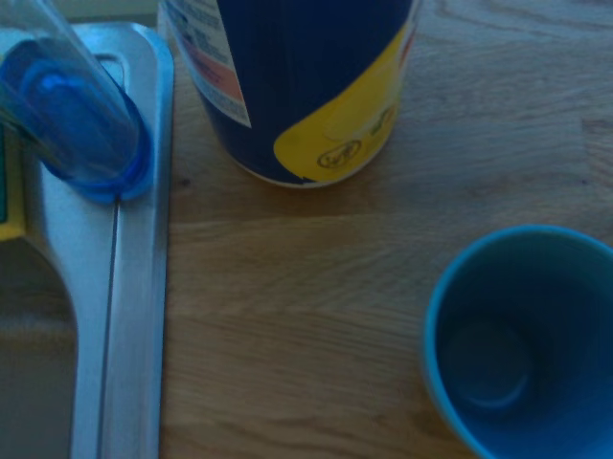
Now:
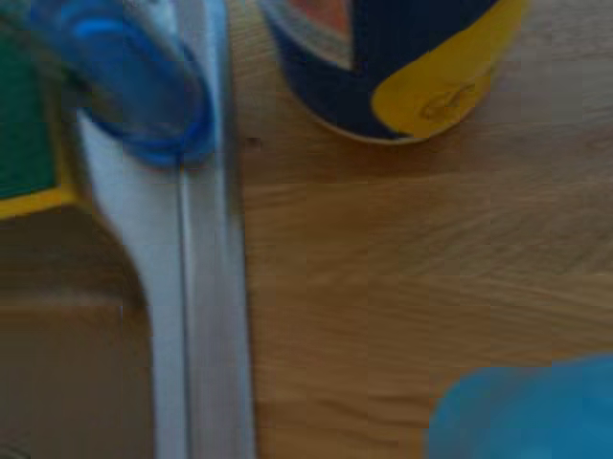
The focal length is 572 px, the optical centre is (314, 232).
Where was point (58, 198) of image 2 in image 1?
[9, 232]
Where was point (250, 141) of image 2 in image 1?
[178, 184]
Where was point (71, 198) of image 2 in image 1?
[20, 231]
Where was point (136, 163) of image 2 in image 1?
[78, 202]
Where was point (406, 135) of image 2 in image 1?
[310, 181]
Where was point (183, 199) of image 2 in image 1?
[117, 234]
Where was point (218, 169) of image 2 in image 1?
[151, 207]
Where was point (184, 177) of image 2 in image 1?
[120, 214]
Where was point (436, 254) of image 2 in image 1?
[334, 285]
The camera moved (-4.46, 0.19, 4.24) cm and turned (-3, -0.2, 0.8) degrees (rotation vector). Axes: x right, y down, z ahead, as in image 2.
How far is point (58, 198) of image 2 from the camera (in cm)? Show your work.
Same point in image 1: (9, 232)
Lens distortion: small
Without the rotation = (9, 232) rotated by (3, 0.2, -0.8) degrees = (11, 206)
Parallax in x = 11 - 58 = -47 px
Pixels from centre = 11 - 314 = -303 px
Depth = (focal length * move right - pixels from centre * move ahead) / parallax = (572 * (-4.46) - (-303) * 4.24) / (-47) = (-2551.12 - (-1284.72)) / (-47) = -1266.4 / (-47) = 26.9 cm
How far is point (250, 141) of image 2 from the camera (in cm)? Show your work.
Same point in image 1: (178, 184)
Lens distortion: small
Without the rotation = (178, 184) rotated by (3, 0.2, -0.8) degrees = (178, 156)
Parallax in x = 178 - 250 = -72 px
Pixels from centre = 178 - 314 = -136 px
Depth = (focal length * move right - pixels from centre * move ahead) / parallax = (572 * (-4.46) - (-136) * 4.24) / (-72) = (-2551.12 - (-576.64)) / (-72) = -1974.48 / (-72) = 27.4 cm
